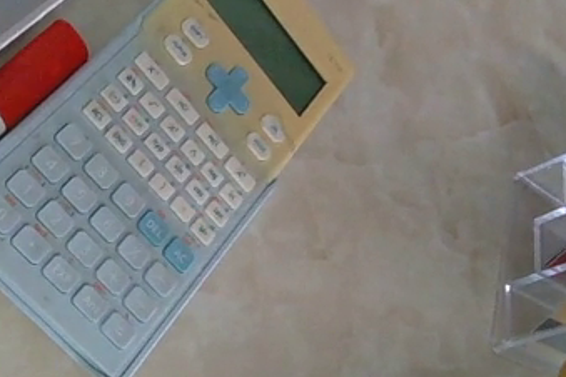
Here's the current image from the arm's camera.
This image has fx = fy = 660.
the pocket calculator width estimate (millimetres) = 79
